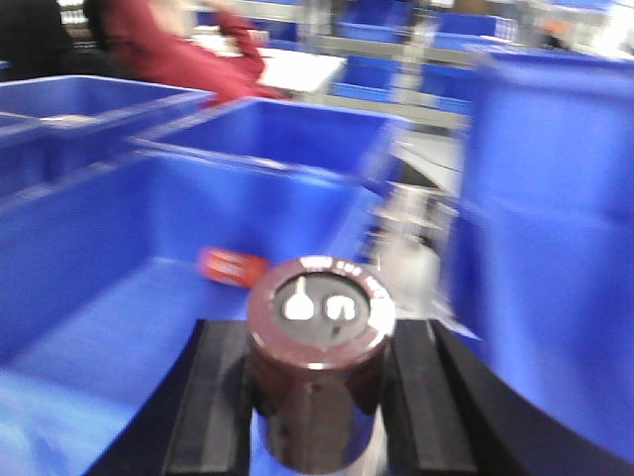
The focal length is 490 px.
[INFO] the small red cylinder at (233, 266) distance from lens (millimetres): 628
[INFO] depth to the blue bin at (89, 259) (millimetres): 551
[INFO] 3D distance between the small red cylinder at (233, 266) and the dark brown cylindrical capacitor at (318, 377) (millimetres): 551
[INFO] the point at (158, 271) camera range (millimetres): 657
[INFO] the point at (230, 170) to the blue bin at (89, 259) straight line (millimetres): 193
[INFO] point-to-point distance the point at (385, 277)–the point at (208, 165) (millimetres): 295
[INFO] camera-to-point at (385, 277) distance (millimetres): 709
